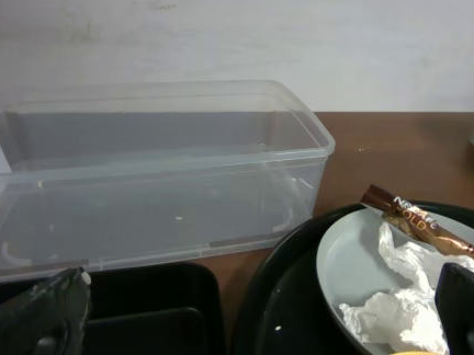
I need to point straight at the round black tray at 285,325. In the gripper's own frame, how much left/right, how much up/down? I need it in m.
right: 0.016 / down: 0.162
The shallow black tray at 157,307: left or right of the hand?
left
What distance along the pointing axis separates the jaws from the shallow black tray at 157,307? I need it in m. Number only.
0.124
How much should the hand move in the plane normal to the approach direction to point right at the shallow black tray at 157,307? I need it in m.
left: 0.083 / down: 0.152
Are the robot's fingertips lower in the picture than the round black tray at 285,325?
no
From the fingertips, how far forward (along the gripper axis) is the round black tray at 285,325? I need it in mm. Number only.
117
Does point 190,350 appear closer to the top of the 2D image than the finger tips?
no
